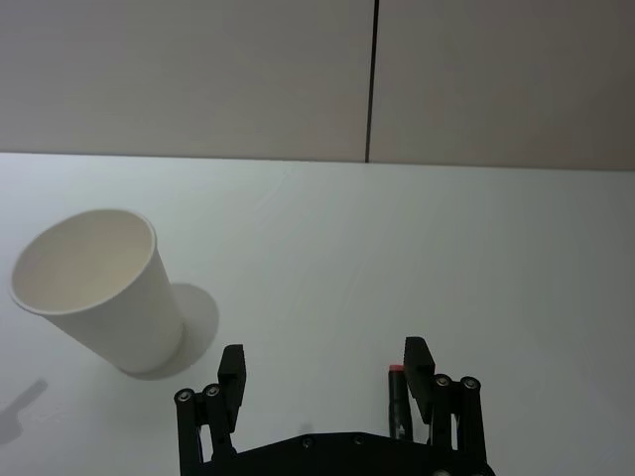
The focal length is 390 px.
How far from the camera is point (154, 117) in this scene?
46.5cm

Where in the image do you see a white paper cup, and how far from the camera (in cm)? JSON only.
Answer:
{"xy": [97, 288], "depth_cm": 29.8}

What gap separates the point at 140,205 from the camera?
452 millimetres

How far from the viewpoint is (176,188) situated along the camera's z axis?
471 millimetres

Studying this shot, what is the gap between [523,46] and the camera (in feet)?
1.175

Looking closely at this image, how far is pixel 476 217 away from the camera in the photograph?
423 mm

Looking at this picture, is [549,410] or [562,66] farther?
[562,66]

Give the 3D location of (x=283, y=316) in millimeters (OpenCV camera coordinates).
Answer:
(-28, 71, 354)

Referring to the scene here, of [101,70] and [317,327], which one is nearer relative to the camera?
[317,327]

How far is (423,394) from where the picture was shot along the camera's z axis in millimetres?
147

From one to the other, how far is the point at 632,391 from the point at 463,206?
0.218 meters

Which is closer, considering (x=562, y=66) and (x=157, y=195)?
(x=562, y=66)

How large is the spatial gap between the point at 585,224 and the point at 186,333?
417 mm

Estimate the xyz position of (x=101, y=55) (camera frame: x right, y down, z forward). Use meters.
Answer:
(-0.226, -0.195, 0.411)

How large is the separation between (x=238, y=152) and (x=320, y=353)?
28.0 centimetres

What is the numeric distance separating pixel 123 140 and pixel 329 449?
49.5 cm

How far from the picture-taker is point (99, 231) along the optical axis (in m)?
0.284

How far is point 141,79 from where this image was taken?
1.406ft
